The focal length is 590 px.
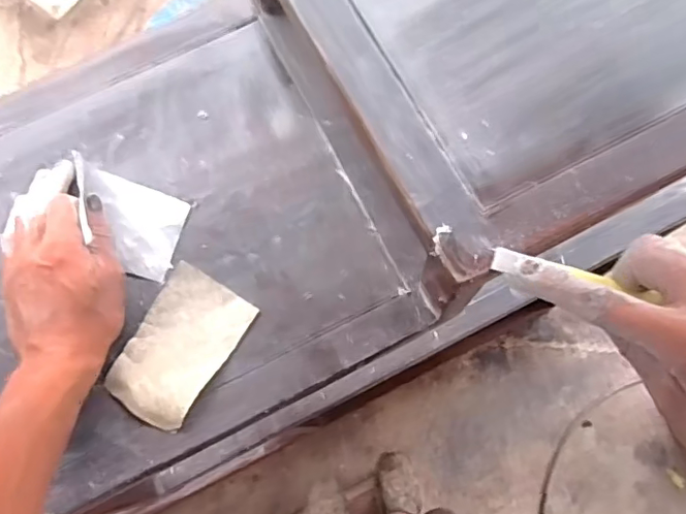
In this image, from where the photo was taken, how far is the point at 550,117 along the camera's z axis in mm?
356

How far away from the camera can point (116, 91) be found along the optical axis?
50.5cm

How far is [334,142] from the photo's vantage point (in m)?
0.484

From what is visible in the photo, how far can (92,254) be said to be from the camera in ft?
1.360

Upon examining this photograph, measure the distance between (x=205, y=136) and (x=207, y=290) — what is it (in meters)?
0.133

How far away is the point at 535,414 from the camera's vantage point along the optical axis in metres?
1.704

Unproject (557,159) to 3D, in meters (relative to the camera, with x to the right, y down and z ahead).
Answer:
(0.127, -0.058, 0.348)

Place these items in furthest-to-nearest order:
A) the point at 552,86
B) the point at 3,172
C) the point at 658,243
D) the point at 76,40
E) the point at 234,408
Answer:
the point at 76,40 > the point at 3,172 > the point at 234,408 > the point at 552,86 > the point at 658,243

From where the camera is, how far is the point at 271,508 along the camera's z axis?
1585mm

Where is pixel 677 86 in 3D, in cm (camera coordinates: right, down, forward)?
(20.7, -10.6, 36.4)

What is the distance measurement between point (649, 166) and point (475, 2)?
0.489 feet

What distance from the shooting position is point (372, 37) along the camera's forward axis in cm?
37.7

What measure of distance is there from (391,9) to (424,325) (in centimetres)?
22.5

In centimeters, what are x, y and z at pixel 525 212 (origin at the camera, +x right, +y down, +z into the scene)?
(10.5, -2.6, 33.8)

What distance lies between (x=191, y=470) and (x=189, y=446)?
36.4cm

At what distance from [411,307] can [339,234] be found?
81mm

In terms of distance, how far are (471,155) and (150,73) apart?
30.7cm

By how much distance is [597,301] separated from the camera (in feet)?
0.942

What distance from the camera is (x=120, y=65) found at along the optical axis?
0.517 meters

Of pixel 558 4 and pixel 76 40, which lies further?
pixel 76 40

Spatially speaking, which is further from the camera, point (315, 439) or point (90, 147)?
point (315, 439)

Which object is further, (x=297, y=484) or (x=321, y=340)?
(x=297, y=484)

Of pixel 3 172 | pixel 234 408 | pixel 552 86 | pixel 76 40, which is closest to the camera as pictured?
pixel 552 86
